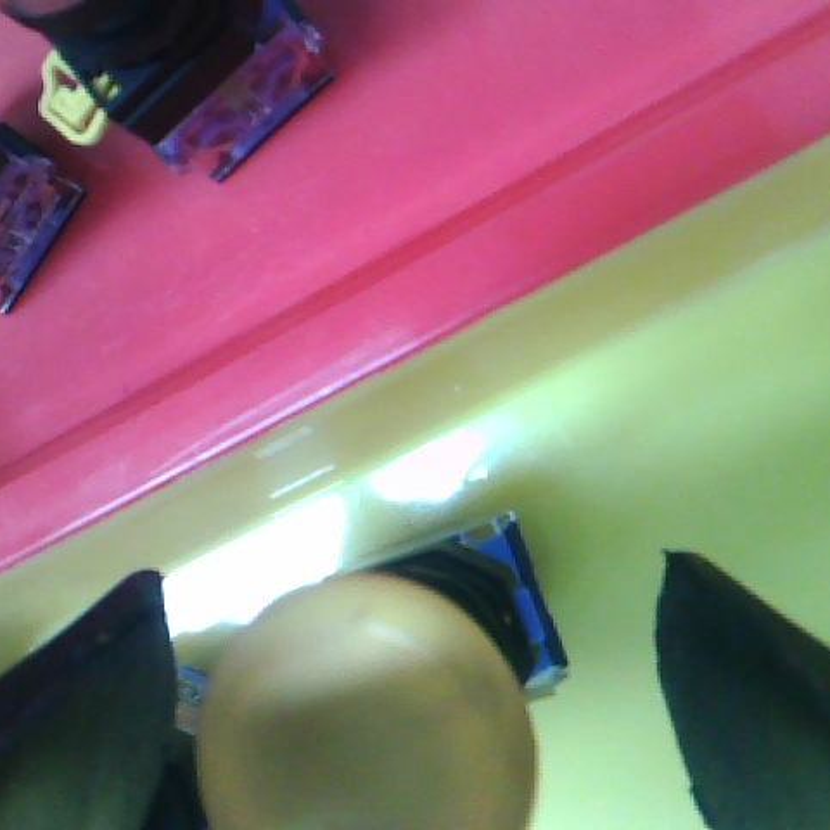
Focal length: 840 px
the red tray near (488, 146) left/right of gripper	right
